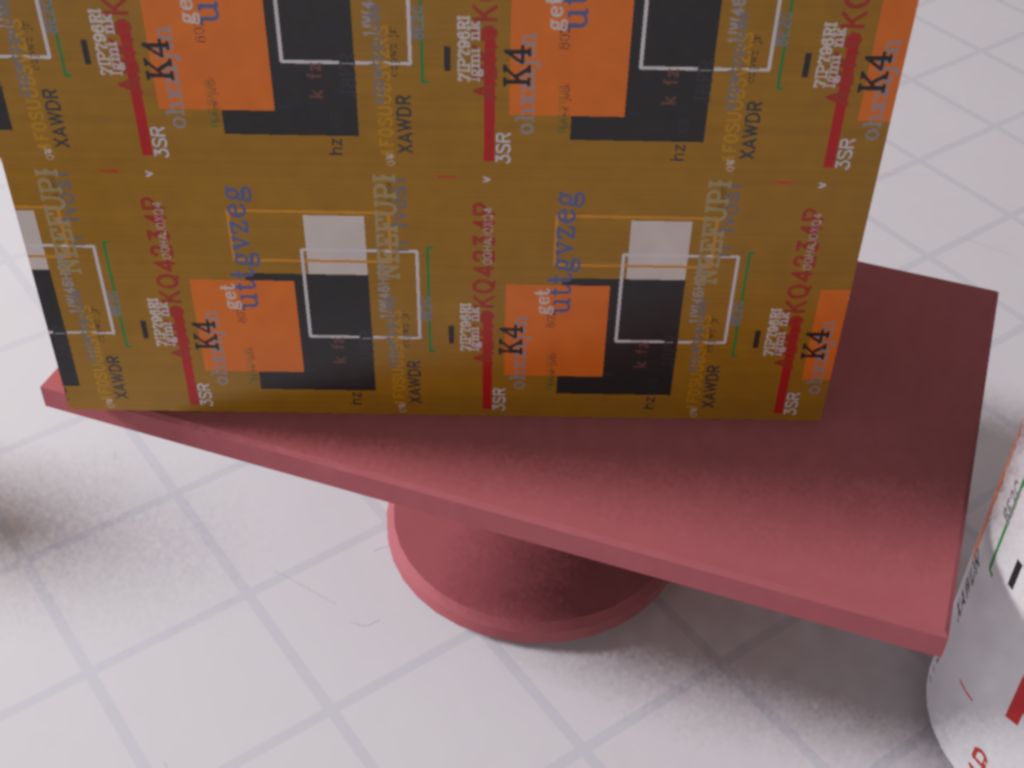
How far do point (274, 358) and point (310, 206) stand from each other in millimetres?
41

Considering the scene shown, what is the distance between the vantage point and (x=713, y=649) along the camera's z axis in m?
0.345

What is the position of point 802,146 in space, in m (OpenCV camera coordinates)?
(0.055, -0.045, 0.257)

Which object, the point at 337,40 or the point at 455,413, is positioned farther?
the point at 455,413

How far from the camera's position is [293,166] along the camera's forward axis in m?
0.261

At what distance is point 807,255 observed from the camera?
0.901 feet

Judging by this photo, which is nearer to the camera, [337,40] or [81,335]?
[337,40]

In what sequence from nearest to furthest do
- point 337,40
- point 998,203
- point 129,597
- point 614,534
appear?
1. point 337,40
2. point 614,534
3. point 129,597
4. point 998,203

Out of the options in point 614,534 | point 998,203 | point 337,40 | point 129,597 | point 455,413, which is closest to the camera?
point 337,40

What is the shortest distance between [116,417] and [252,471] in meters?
0.082

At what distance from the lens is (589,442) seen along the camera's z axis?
0.300m

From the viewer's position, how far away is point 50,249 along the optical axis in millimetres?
274

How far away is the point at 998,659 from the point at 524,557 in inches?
4.78

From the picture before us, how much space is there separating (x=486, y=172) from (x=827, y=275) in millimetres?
73

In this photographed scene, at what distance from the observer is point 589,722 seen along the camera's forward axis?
32.8 cm

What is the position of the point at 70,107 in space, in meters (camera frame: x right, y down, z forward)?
(-0.082, -0.051, 0.252)

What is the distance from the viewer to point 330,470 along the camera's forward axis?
29.5cm

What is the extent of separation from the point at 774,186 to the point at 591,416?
0.229 ft

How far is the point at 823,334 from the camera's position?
28.9cm

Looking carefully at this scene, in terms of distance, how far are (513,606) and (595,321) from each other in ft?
0.301

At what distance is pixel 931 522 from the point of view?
0.285m

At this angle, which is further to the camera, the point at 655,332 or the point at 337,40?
the point at 655,332

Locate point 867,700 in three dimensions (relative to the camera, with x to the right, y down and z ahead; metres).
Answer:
(0.087, 0.078, 0.334)
